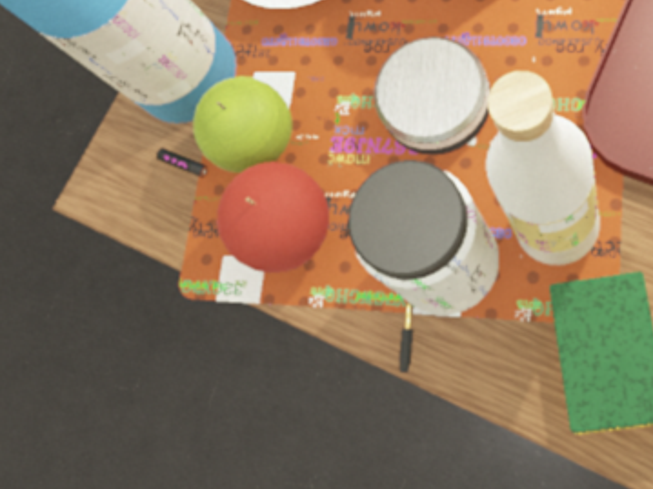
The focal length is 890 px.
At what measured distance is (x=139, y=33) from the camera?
2.022 feet

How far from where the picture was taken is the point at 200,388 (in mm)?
1576

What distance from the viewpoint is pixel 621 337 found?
562mm

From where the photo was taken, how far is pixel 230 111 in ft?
2.13

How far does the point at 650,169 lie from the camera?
606 mm

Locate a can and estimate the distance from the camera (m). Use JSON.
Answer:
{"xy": [431, 95], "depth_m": 0.638}

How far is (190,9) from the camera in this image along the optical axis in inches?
26.19
